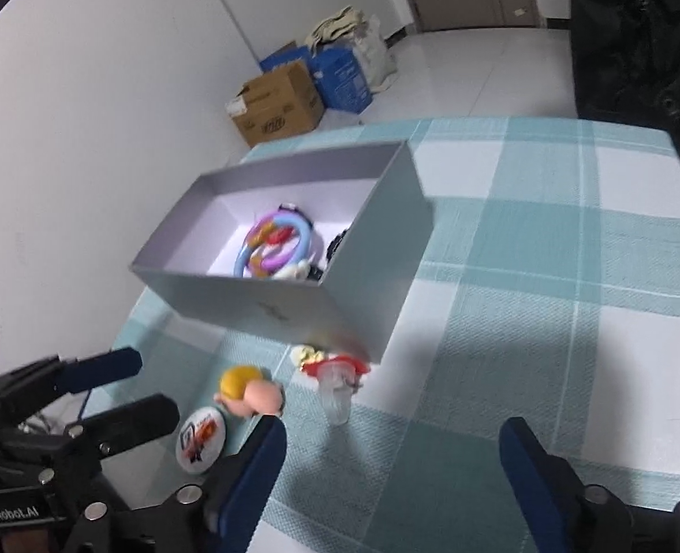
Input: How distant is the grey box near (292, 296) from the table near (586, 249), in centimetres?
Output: Around 15.1 centimetres.
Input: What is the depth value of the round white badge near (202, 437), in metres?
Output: It's 0.176 metres away.
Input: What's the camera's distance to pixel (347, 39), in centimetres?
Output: 122.8 centimetres from the camera.
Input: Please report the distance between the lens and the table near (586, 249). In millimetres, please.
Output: Roughly 156 millimetres.
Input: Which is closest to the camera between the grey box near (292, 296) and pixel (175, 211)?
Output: Pretty sure it's the grey box near (292, 296).
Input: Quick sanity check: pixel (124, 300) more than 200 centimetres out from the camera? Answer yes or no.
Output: No
